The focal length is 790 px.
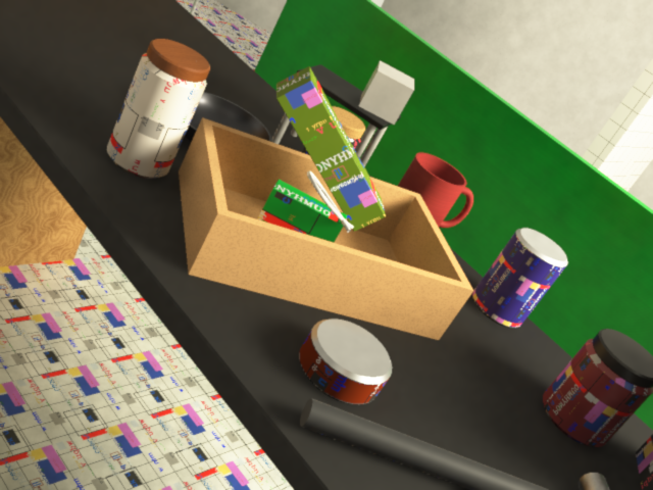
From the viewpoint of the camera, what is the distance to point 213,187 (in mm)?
772

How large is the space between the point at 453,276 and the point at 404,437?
0.253 metres

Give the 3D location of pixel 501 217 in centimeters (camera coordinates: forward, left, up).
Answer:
(140.5, -31.3, 4.8)

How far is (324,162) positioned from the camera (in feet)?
2.815

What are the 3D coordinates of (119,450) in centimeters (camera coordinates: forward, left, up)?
(138.5, 36.4, -36.2)

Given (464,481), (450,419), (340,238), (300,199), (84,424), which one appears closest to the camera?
(464,481)

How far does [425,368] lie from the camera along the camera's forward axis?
832 millimetres

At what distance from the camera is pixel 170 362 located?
5.344ft

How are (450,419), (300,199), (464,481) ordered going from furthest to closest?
(300,199), (450,419), (464,481)

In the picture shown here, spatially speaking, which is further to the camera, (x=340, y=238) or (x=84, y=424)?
(x=84, y=424)

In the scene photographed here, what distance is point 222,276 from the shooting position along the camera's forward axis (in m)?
0.778

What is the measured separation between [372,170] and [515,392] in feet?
2.547

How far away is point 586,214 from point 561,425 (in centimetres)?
54.8

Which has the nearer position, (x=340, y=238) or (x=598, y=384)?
(x=598, y=384)

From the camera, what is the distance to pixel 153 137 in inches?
33.22

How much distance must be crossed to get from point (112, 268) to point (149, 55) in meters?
1.051

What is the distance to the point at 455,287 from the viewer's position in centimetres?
84.9

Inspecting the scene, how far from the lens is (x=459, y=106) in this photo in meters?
1.441

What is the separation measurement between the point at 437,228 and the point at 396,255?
78mm

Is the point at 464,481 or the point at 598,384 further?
the point at 598,384

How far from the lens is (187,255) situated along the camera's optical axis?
31.15 inches

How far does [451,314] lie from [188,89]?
37.5 cm

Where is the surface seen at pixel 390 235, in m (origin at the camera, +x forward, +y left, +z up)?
(1.031, -0.084, 0.013)
